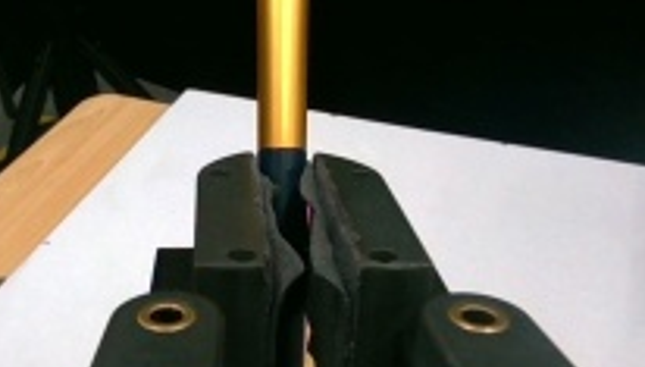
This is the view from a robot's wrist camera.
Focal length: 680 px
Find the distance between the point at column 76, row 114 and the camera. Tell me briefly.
Roughly 0.57 m from the viewpoint.
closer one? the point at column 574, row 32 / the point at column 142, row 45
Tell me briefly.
Closer: the point at column 574, row 32
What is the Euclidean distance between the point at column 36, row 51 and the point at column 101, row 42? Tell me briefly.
Somewhere around 0.18 m.
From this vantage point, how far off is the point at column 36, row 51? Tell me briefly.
The camera is 1.44 m from the point at column 36, row 51.
